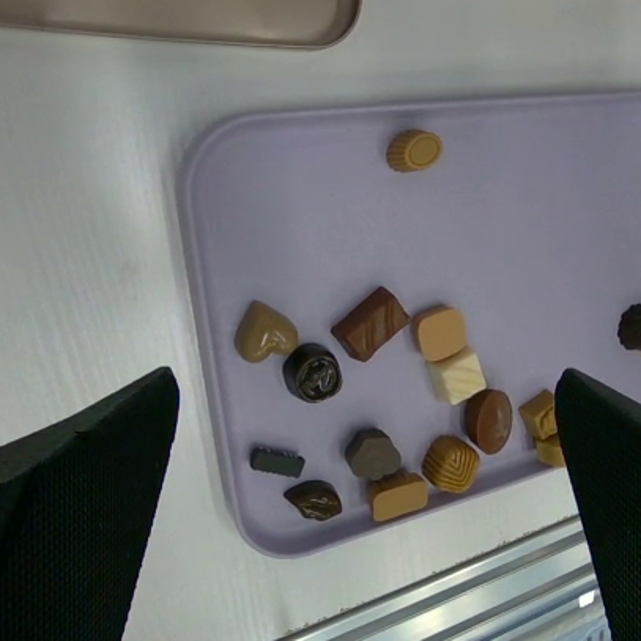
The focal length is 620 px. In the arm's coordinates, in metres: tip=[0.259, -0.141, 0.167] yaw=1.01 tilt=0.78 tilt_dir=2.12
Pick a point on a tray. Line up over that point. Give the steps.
Tray: pixel (359, 528)
Spot straight below the gripper: (235, 288)
Gap right in the image: about 0.061 m
Gap up in the image: about -0.135 m
Image right, in the arm's axes = (cos(yaw), sin(yaw)) = (cos(1.01), sin(1.01)) = (0.532, 0.847)
Image up, in the arm's axes = (-sin(yaw), cos(yaw)) = (-0.847, 0.532)
Move = gap right * image right + gap up * image up = 0.061 * (0.532, 0.847) + (-0.135) * (-0.847, 0.532) = (0.147, -0.020) m
New position = tip + move = (0.259, -0.141) + (0.147, -0.020) = (0.406, -0.161) m
Distance to move = sqrt(0.147^2 + (-0.020)^2) = 0.148 m
Lined up already (within 0.02 m)? 0.148 >= 0.02, so no
